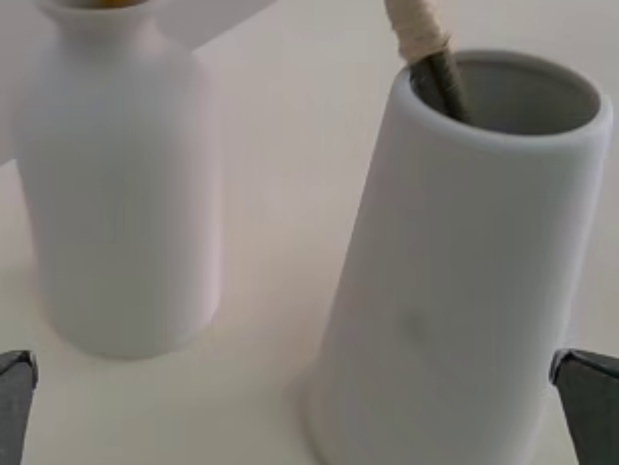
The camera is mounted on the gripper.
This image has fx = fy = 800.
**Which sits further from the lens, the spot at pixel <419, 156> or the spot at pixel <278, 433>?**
spot at pixel <278, 433>

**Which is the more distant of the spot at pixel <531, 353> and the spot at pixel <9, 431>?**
spot at pixel <531, 353>

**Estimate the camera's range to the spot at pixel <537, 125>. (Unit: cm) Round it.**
23

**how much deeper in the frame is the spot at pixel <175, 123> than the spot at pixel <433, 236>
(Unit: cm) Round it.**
5

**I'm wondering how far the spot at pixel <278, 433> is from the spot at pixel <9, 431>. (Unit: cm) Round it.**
20

